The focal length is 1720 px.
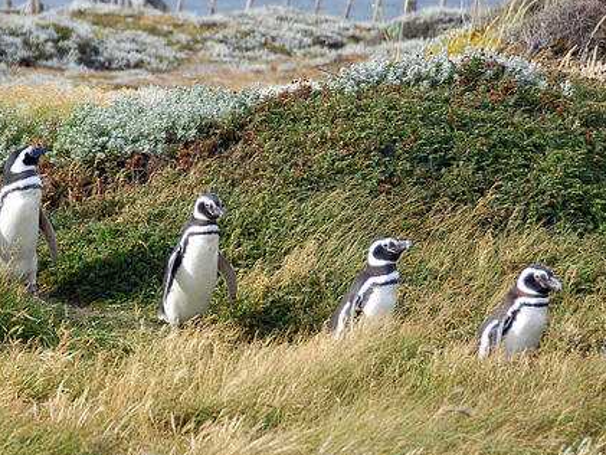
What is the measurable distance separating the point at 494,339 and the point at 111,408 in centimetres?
325

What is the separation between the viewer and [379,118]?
1675 centimetres

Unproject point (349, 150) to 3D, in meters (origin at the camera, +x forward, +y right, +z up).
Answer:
(16.11, 0.43, 0.72)

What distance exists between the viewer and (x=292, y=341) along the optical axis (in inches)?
483

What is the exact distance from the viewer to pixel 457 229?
14520mm

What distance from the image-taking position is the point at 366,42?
5972 cm

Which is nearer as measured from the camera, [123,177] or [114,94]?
[123,177]

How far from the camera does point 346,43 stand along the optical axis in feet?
203

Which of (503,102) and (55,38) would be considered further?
(55,38)

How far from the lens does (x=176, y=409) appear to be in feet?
26.8

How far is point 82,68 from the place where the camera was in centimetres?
4331

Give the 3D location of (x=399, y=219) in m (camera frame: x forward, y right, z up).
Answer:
(14.83, 0.83, 0.07)

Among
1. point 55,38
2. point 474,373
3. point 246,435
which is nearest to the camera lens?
point 246,435

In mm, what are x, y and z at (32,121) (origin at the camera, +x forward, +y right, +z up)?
(19142, -3019, 1181)

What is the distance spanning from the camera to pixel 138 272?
553 inches

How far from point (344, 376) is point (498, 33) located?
1686 centimetres

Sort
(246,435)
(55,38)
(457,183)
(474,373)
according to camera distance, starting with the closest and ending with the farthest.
(246,435), (474,373), (457,183), (55,38)

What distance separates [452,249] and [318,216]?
1.25m

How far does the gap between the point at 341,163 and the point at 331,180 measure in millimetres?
227

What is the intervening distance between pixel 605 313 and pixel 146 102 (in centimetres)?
882

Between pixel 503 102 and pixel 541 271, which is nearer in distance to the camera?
pixel 541 271

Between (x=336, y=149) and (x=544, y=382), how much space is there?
7400 mm

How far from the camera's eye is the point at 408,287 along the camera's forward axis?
1303 centimetres
